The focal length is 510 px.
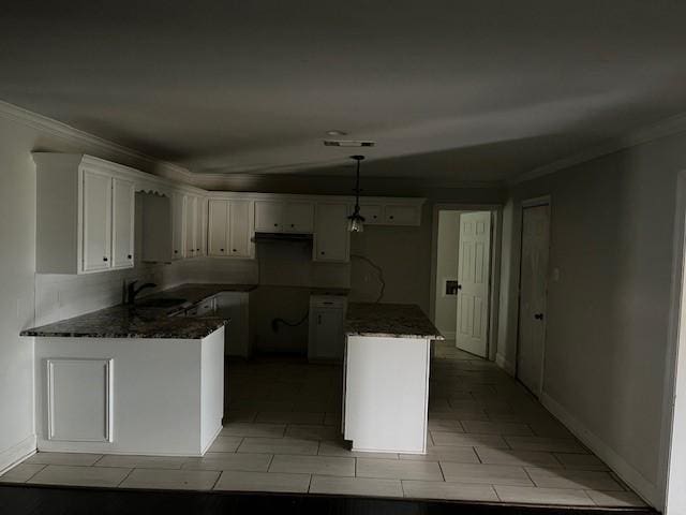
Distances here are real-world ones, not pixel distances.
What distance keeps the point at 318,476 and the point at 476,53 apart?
9.18ft

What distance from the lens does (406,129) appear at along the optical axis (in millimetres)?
3742

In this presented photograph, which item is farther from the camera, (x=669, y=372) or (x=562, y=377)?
(x=562, y=377)

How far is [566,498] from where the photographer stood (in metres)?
3.29

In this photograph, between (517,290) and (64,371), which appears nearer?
(64,371)

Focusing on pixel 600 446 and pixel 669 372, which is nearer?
pixel 669 372

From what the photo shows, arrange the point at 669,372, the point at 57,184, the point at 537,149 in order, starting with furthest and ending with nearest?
the point at 537,149
the point at 57,184
the point at 669,372

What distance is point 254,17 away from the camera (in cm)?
187

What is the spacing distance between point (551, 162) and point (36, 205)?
4513mm

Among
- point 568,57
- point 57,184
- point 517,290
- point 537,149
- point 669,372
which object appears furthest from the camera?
point 517,290

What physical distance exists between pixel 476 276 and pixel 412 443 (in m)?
3.80

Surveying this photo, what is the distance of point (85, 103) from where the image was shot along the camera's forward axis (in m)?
3.22

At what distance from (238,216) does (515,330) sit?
375 cm

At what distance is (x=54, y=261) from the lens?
3662mm

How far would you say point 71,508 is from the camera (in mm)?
3023

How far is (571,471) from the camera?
12.1ft

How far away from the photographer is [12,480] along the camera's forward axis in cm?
330

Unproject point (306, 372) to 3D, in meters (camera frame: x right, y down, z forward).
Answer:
(-0.44, 1.37, 6.09)

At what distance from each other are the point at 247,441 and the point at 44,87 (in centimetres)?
282

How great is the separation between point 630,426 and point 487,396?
195 centimetres

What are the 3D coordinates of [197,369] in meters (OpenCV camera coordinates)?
(-1.05, 0.81, 3.68)

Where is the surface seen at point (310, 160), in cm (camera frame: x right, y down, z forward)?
(-35, -103, 540)

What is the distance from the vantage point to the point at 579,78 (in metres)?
2.47
